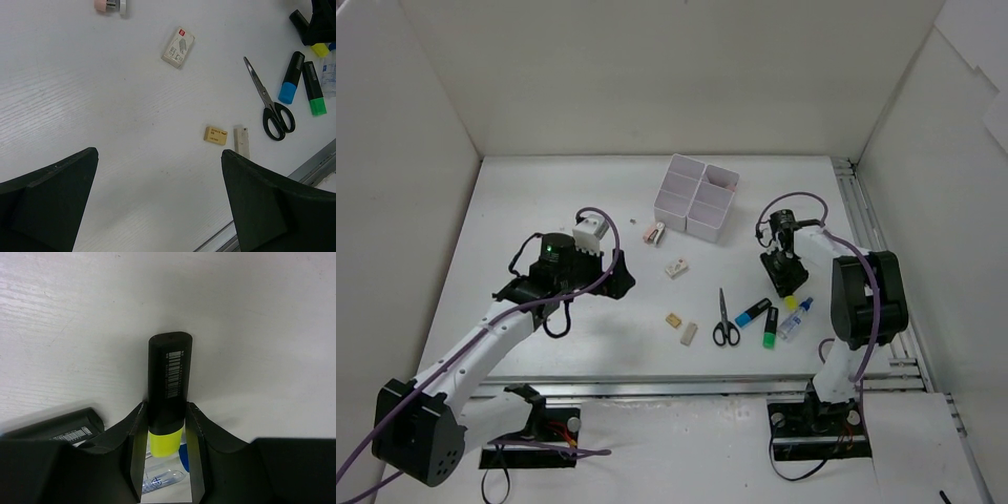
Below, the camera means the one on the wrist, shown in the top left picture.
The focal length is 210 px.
- TCP lateral offset to the scissors at pixel <270, 102>: 18.7 cm to the right.
- the tan eraser at pixel <216, 135> sideways correction: 8.1 cm to the right.
